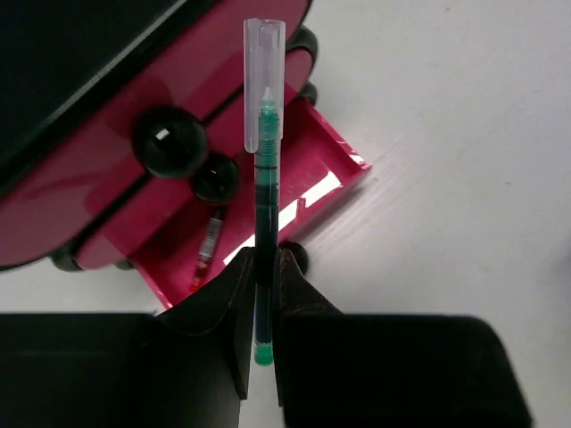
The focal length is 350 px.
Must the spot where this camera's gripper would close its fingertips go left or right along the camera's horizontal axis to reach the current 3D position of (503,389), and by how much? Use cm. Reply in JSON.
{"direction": "right", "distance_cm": 2.4}

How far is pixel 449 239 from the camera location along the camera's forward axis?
0.274m

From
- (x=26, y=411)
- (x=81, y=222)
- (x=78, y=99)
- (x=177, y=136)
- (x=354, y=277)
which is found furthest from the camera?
(x=354, y=277)

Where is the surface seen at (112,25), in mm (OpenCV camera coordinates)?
(-56, -65, 118)

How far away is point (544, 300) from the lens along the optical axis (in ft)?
0.855

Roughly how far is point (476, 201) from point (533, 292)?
79 mm

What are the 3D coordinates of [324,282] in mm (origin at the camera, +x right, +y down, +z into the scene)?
(36, 52, 280)

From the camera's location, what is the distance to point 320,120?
0.824 feet

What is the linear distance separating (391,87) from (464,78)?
6.0 cm

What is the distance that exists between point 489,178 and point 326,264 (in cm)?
14.6

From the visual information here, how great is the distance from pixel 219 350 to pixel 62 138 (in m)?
0.099

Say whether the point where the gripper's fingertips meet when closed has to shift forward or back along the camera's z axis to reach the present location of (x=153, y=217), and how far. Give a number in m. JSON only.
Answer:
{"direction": "forward", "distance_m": 0.063}

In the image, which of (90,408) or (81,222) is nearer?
(90,408)

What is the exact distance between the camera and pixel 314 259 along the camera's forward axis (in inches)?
11.15

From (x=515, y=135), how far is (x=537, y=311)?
0.138 meters

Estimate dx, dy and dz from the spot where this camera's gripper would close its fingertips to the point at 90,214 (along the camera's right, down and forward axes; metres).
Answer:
(-0.086, -0.018, 0.019)

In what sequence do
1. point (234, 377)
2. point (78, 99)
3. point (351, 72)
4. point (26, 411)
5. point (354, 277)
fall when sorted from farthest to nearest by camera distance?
1. point (351, 72)
2. point (354, 277)
3. point (78, 99)
4. point (234, 377)
5. point (26, 411)

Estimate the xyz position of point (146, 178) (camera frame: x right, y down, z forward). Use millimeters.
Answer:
(-67, -20, 177)

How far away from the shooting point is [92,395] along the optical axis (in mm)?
31

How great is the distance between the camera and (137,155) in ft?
0.459

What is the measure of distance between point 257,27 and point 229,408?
0.116 metres

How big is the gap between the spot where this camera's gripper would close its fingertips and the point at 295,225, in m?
0.087

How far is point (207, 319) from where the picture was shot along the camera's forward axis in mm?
75

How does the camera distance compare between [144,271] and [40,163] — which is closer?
[40,163]

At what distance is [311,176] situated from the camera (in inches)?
11.05

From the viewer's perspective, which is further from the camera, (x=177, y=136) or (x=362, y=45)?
(x=362, y=45)

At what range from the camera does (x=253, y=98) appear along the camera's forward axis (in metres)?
0.126
